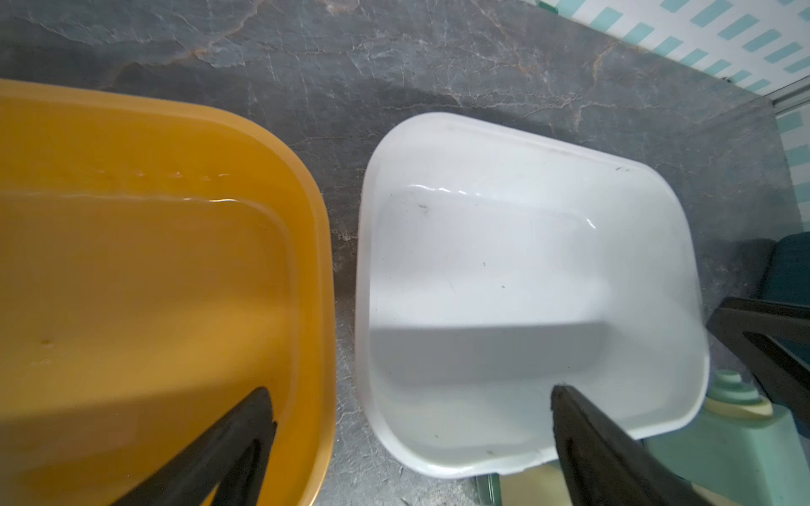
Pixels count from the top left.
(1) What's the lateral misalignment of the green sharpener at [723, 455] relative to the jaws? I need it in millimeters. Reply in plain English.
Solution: The left-right offset of the green sharpener at [723, 455] with respect to the end effector is 218mm right.
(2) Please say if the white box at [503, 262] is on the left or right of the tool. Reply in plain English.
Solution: The side of the gripper that the white box at [503, 262] is on is the right.
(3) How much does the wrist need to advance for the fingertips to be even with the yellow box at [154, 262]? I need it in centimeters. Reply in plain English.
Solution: The remaining forward travel before the fingers are even with the yellow box at [154, 262] is 6.6cm.
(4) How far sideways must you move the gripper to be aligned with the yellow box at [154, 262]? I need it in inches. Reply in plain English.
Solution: The left/right displacement of the yellow box at [154, 262] relative to the tool tip is 5.2in left.
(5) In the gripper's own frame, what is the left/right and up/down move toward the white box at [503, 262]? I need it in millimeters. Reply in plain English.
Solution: To line the gripper up with the white box at [503, 262] in its own frame, it should move 75mm right and 24mm down.
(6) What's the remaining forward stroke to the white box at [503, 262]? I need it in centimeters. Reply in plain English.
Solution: In the gripper's forward direction, the gap from the tips to the white box at [503, 262] measures 13.1cm.
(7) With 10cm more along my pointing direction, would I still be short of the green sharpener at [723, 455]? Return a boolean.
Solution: false
